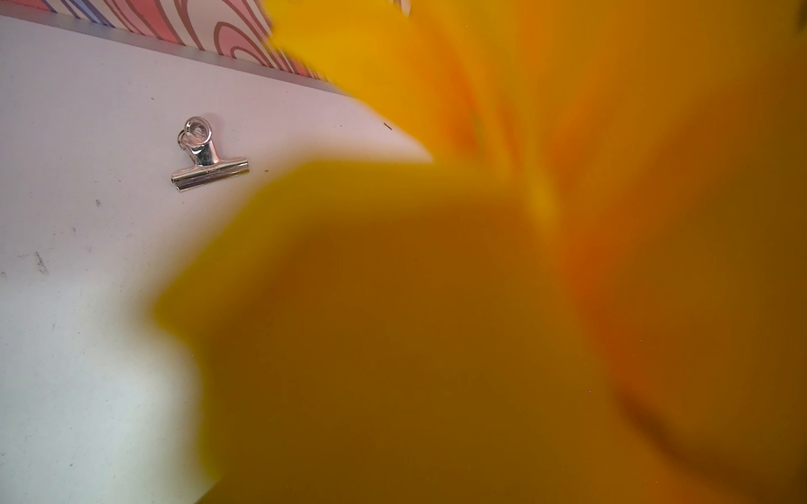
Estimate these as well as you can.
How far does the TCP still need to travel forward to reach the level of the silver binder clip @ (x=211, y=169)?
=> 8.5 in
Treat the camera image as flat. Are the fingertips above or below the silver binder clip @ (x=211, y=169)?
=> below
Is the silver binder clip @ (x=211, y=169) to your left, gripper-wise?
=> yes
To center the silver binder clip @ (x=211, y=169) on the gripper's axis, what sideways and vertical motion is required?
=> 7.4 in to the left / 1.1 in up
